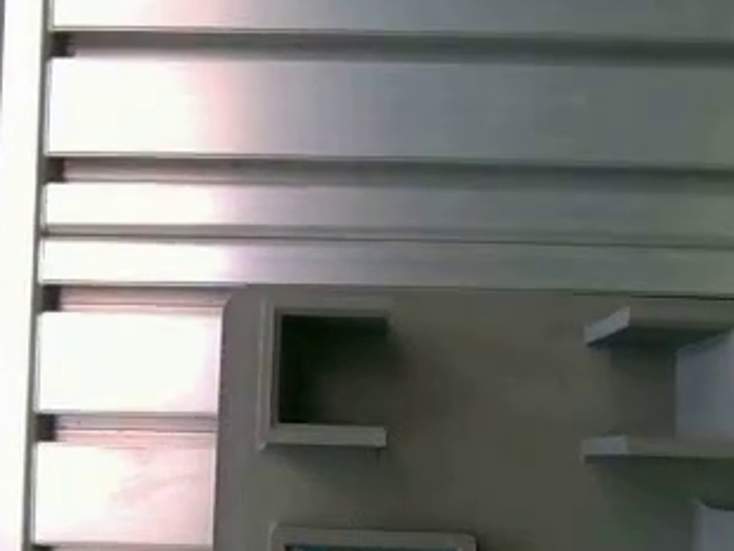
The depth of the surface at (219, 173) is 0.29 metres.
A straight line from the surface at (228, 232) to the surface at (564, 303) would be 0.10 metres long.
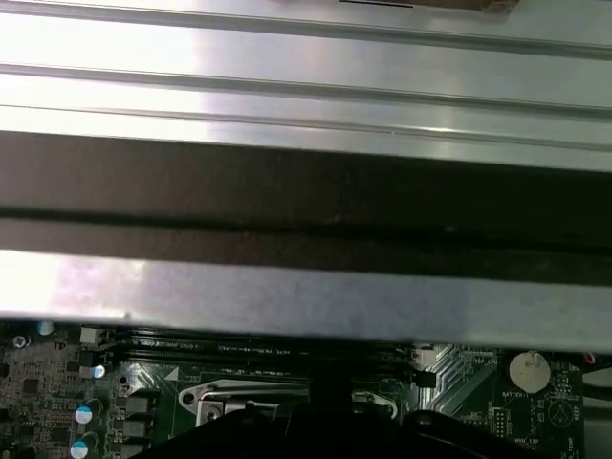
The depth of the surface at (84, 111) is 0.22 metres.
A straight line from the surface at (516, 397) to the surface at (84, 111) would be 0.28 metres long.
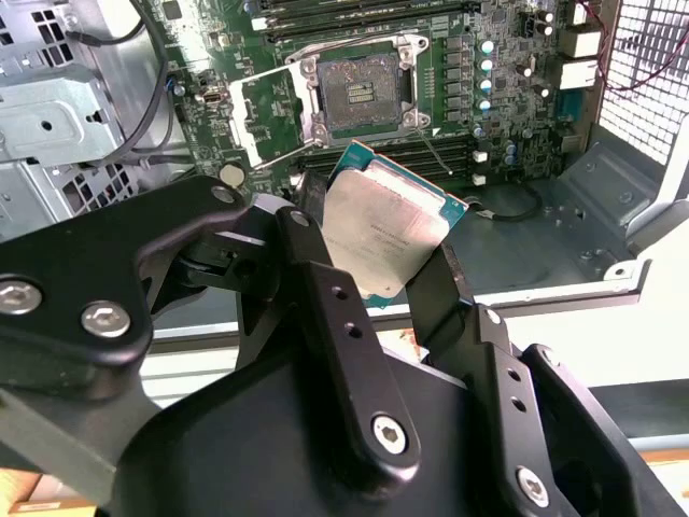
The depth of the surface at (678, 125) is 0.22 metres.
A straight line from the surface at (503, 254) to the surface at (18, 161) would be 0.32 metres long.
